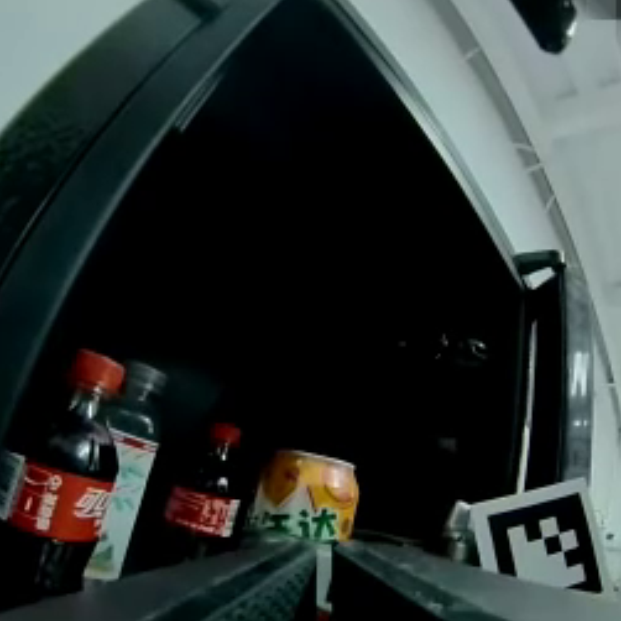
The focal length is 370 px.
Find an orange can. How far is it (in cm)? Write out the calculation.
Pixel: (308, 496)
Opposite edges: (260, 486), (355, 505)
Apparent span = sqrt((355 - 260)^2 + (505 - 486)^2) = 97 px
Real span ≈ 5.6 cm
Depth = focal length * real span / apparent span = 370 * 5.6 / 97 = 21.4 cm
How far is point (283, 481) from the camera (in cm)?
20.6
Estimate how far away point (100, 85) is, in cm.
7.7
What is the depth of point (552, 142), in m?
1.684
